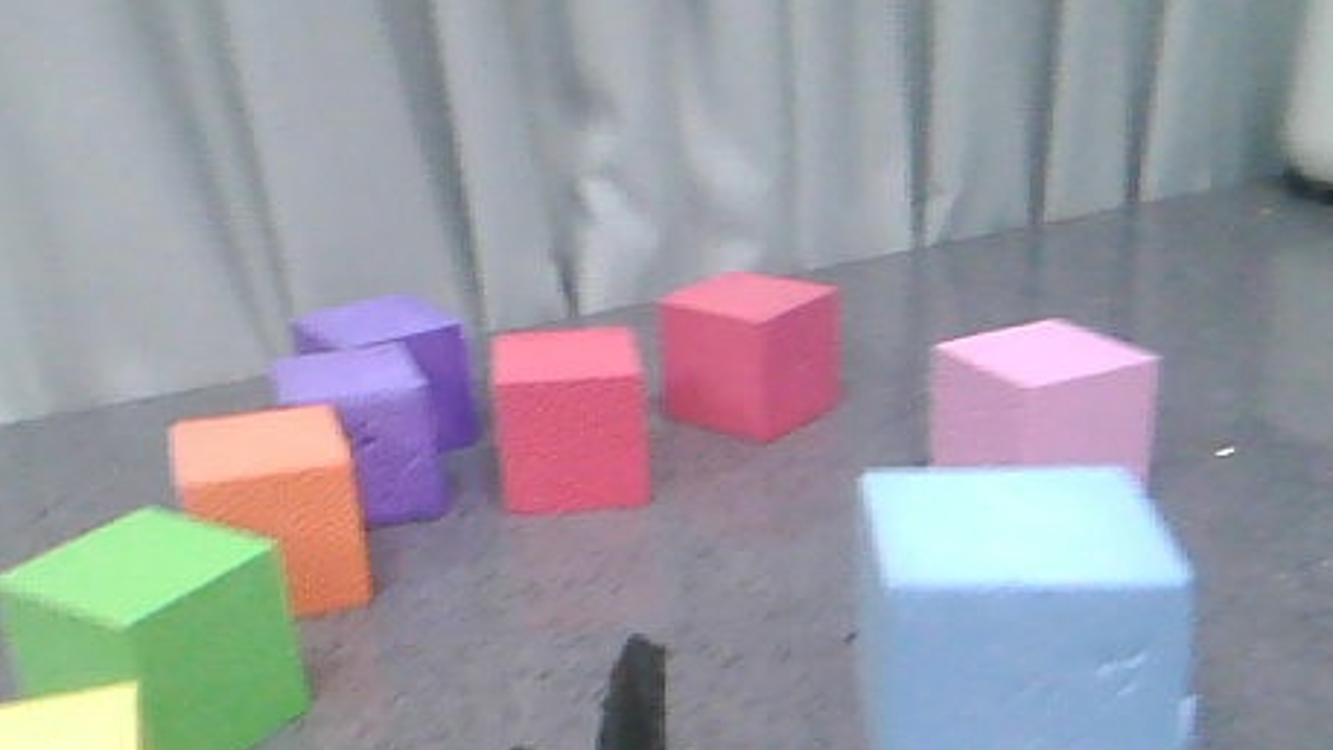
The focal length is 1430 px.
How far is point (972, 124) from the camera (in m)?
0.93
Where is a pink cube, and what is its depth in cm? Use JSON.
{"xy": [751, 342], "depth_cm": 63.8}
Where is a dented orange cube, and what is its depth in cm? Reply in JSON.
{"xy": [269, 474], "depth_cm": 49.9}
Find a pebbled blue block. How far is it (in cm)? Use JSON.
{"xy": [1022, 590], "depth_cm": 28.4}
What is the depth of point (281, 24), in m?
0.70
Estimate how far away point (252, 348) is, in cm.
77.2
